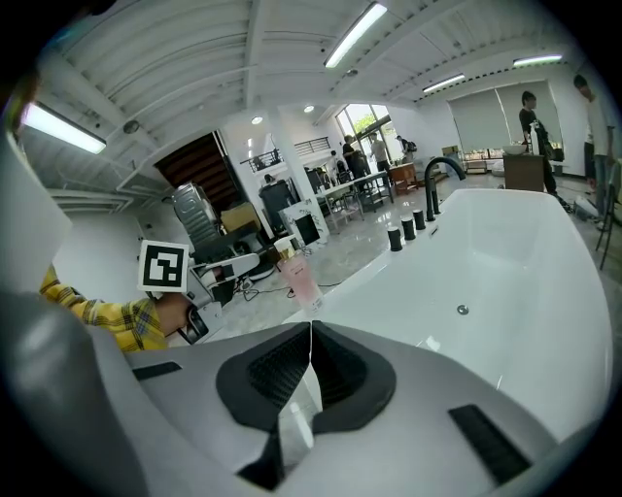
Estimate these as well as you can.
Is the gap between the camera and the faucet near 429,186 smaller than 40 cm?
no
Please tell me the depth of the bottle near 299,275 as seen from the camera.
35.6 cm
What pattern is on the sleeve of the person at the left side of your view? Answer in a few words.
Yellow and black plaid
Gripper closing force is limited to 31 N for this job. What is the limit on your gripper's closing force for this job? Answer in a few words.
31 N
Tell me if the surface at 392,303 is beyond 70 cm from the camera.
no
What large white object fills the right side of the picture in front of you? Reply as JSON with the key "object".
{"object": "bathtub"}
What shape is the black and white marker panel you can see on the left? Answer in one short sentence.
The marker panel is square.
